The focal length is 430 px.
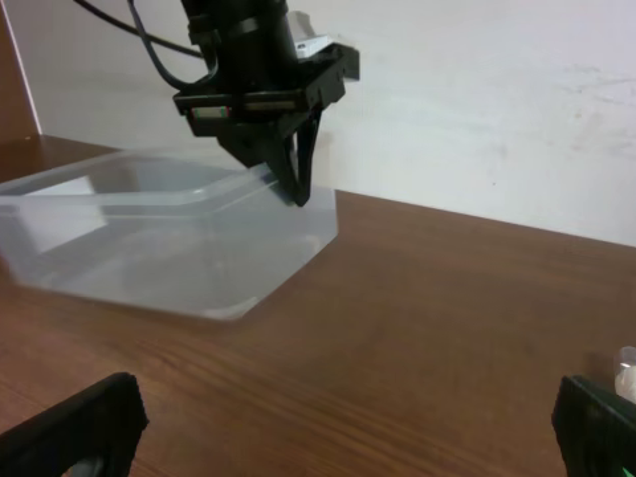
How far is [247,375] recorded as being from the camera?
1.118 feet

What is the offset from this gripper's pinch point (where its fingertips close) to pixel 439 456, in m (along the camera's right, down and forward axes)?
(0.073, 0.107, 0.179)

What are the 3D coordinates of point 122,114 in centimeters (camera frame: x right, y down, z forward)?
(-38.6, -24.6, 87.3)

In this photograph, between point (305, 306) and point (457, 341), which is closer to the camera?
point (457, 341)

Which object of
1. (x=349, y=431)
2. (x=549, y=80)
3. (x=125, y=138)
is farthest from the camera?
(x=125, y=138)

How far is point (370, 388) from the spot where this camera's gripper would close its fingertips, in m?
0.248

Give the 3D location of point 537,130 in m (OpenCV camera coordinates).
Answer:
(0.280, -0.138, 0.529)

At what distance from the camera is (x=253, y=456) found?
0.278 metres

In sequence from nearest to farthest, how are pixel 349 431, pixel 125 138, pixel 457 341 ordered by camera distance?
pixel 349 431 → pixel 457 341 → pixel 125 138

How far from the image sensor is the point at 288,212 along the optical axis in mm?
338

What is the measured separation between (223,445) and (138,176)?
41.1cm

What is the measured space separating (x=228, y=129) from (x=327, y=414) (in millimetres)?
207

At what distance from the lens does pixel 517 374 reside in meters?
0.336

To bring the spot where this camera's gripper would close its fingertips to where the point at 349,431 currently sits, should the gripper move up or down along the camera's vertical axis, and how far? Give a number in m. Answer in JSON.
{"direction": "down", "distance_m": 0.097}

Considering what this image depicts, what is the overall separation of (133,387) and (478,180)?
1.881ft

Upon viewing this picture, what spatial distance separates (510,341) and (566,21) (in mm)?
369

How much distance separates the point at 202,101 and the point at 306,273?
24.5cm

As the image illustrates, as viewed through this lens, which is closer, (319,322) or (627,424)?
(627,424)

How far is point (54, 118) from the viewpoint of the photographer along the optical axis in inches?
38.62

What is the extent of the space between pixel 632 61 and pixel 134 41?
0.769m

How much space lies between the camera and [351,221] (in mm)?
592

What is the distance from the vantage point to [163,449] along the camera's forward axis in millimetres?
284

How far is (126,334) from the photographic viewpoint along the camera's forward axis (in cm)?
38.8

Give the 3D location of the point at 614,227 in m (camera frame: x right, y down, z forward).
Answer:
(0.384, -0.015, 0.530)

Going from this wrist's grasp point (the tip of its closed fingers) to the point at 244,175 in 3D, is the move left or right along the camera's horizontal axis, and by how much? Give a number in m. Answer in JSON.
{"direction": "left", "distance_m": 0.056}

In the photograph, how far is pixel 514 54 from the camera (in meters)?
0.507

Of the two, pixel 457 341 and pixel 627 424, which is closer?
pixel 627 424
